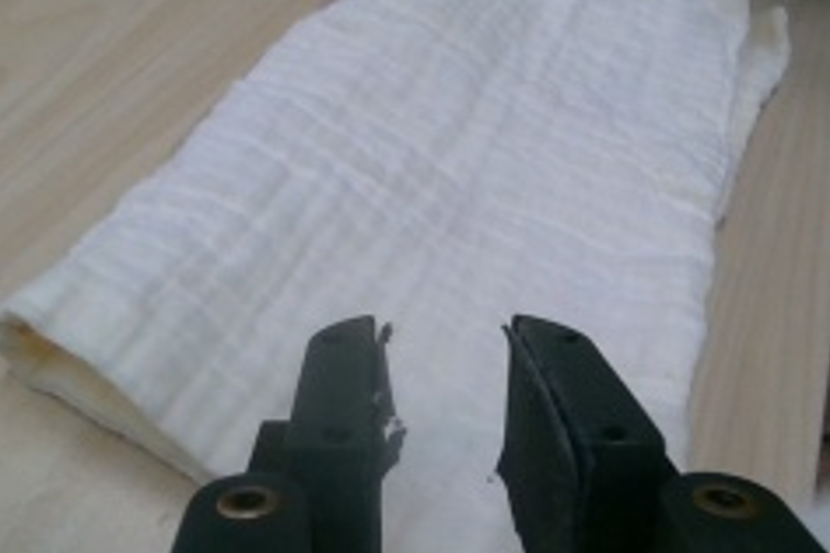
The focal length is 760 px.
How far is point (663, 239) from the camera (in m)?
0.222
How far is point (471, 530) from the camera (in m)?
0.158
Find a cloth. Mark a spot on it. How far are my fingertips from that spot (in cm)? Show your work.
Where the fingertips would meet: pixel (436, 383), depth ≈ 11.4 cm
Cloth: pixel (471, 176), depth ≈ 22.2 cm
Ahead = object depth − fingertip depth = 22.2 − 11.4 = 10.8 cm
Right of the fingertips ≈ 1.9 cm
Down from the fingertips ≈ -5.3 cm
Total distance = √(ahead² + right² + down²) = √(10.8² + 1.9² + (-5.3)²) = 12.2 cm
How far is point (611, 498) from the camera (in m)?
0.074
